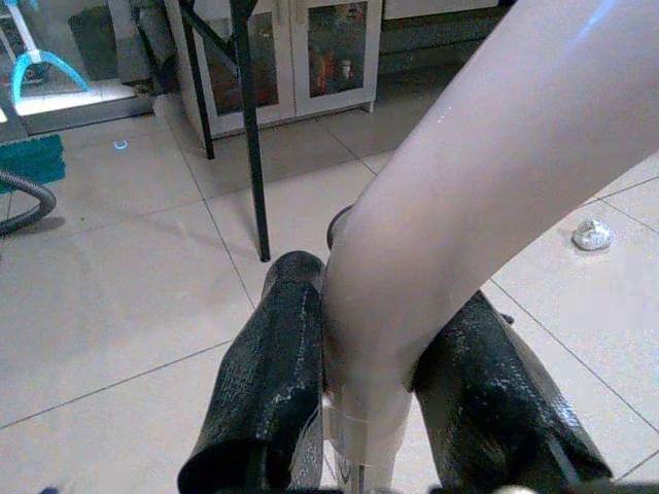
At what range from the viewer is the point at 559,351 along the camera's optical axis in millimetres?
800

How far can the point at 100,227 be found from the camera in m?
1.07

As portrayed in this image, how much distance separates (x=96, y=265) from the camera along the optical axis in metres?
0.97

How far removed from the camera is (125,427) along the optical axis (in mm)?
710

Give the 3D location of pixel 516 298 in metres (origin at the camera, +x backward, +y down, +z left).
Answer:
(-0.891, 0.123, -0.405)

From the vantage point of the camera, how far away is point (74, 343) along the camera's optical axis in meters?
0.83

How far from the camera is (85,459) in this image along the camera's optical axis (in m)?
0.67

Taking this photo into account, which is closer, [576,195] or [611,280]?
[576,195]

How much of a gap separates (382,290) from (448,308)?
1.1 cm

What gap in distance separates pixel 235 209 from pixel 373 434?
106.9 centimetres

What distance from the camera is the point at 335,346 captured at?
2.79 inches

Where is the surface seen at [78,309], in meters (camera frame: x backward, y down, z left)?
(-0.883, 0.143, 0.531)

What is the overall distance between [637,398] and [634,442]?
86 millimetres

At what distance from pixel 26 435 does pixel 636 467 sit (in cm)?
99.1

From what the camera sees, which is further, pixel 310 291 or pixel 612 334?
pixel 612 334

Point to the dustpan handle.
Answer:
(463, 206)

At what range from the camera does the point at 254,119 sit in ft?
2.64

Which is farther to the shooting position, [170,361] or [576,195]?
[170,361]
